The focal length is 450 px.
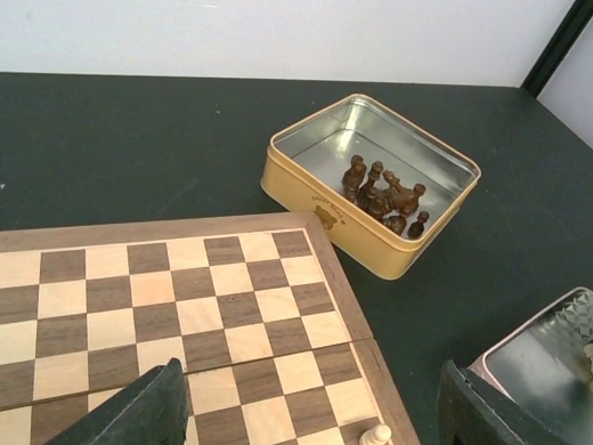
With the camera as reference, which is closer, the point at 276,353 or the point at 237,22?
the point at 276,353

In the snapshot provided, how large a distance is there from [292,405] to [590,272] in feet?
1.335

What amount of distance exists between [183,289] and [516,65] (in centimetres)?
77.5

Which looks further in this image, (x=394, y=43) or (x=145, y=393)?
(x=394, y=43)

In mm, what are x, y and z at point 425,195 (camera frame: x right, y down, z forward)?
(155, -32, 531)

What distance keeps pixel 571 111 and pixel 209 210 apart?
72.2cm

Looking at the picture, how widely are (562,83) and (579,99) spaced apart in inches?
1.92

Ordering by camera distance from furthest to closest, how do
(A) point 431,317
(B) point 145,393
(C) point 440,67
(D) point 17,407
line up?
(C) point 440,67
(A) point 431,317
(D) point 17,407
(B) point 145,393

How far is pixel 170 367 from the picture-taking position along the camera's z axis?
0.289 feet

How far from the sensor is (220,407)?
29.0 cm

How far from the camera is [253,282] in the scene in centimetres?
36.5

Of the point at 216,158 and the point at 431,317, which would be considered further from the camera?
the point at 216,158

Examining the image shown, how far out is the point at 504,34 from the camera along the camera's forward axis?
76.8cm

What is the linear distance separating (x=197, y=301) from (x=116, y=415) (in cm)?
28.0

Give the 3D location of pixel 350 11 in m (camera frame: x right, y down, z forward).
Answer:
(0.078, -0.301, 0.645)

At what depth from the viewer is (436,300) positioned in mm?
425

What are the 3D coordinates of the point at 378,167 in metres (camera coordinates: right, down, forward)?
(0.086, -0.058, 0.471)

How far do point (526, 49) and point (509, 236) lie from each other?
47.3 cm

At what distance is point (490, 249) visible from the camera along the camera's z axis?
0.495 meters

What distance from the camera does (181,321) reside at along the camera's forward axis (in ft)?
1.075

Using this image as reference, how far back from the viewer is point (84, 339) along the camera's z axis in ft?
0.995

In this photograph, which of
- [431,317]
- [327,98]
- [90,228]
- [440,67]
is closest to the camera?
[90,228]

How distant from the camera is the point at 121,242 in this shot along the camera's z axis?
1.202 feet
